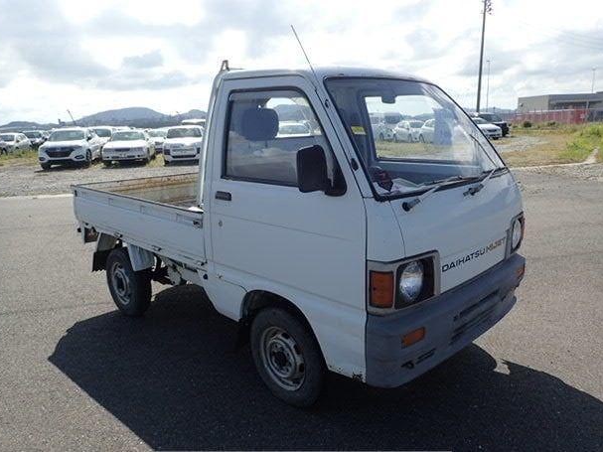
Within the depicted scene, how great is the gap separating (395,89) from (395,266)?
1.53 meters

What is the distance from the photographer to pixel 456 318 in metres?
2.91

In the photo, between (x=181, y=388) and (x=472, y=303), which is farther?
(x=181, y=388)

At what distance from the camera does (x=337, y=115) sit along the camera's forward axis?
2.80 metres

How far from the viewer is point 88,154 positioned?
20561mm

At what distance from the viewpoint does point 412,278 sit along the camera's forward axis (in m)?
2.68

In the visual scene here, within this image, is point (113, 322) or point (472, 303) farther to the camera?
point (113, 322)

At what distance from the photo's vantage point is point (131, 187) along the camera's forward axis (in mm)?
5596

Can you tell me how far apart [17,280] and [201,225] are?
3795 mm

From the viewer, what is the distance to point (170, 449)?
9.67 feet

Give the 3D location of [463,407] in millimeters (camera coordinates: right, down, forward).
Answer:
(1066, 1196, 3239)

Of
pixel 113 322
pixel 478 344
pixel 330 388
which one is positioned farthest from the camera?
pixel 113 322

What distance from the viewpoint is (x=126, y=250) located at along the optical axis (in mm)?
4806

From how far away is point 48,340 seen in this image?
445 centimetres

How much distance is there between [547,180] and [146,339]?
39.3ft

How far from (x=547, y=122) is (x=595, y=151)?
114 ft

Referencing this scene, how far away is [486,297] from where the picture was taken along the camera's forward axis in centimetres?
318

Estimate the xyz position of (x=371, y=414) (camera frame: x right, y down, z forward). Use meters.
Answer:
(0.45, 1.23, 3.21)

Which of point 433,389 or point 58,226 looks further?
point 58,226

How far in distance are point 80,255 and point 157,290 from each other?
83.1 inches

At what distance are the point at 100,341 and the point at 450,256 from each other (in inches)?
126

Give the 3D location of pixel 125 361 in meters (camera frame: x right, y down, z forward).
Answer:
(-1.44, 1.10, 4.04)

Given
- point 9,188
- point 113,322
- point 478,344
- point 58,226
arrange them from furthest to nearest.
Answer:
point 9,188 → point 58,226 → point 113,322 → point 478,344
